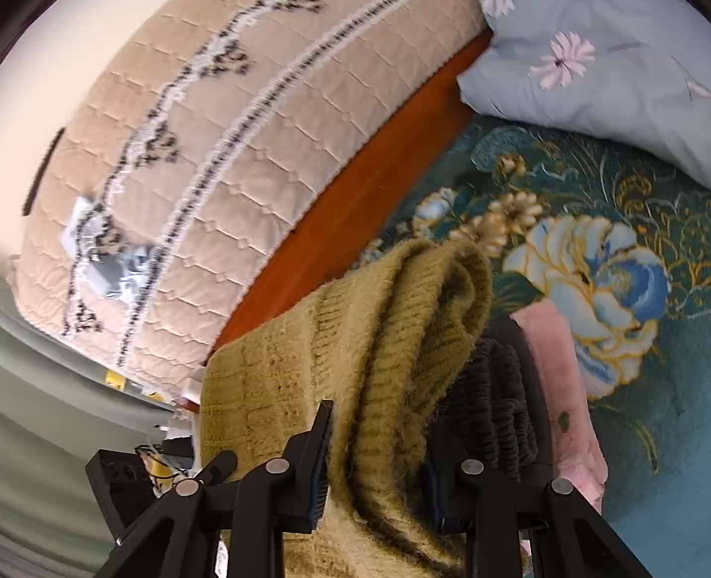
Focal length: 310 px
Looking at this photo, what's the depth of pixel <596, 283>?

Approximately 230 mm.

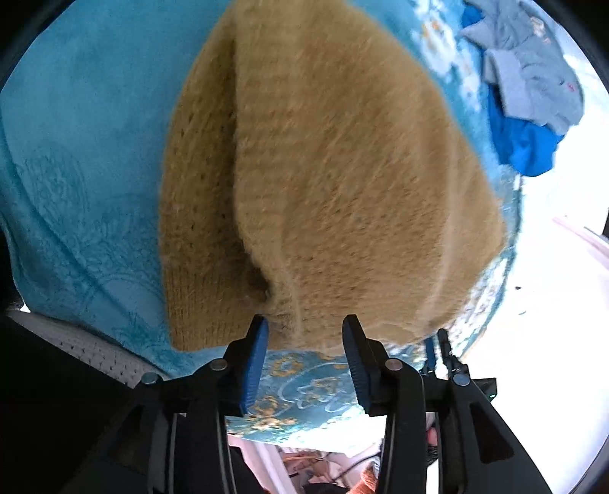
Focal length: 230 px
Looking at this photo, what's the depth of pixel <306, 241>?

Approximately 106 mm.

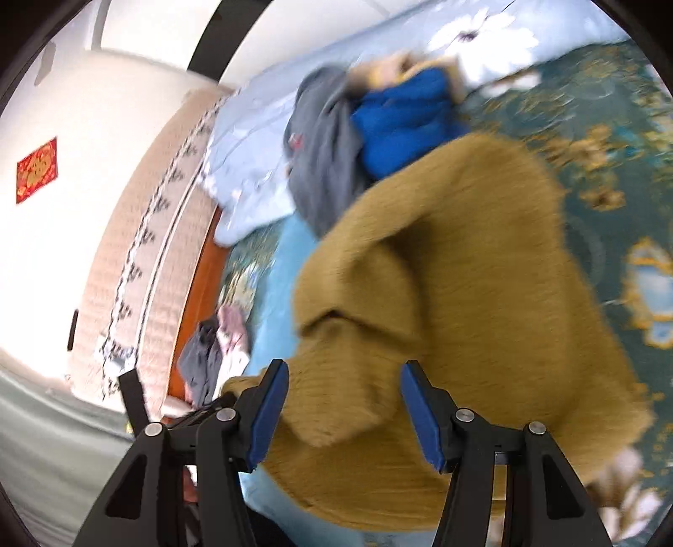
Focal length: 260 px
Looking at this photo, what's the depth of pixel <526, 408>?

Approximately 145 mm.

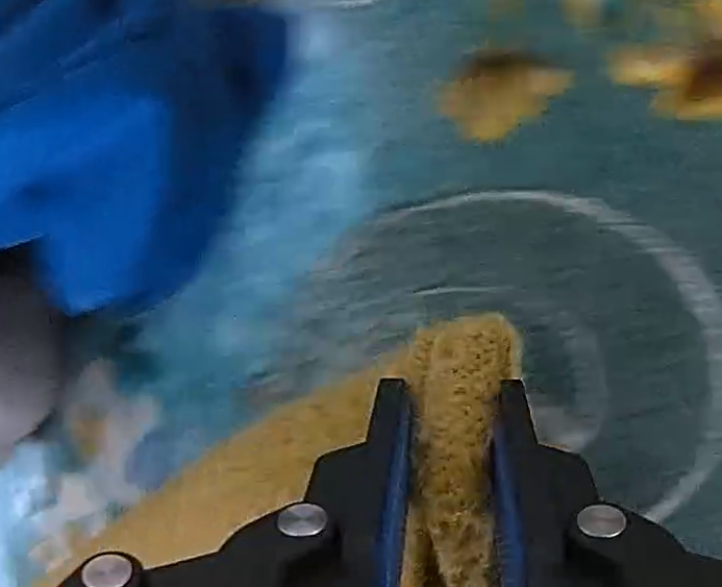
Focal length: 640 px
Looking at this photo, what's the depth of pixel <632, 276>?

Approximately 127 mm.

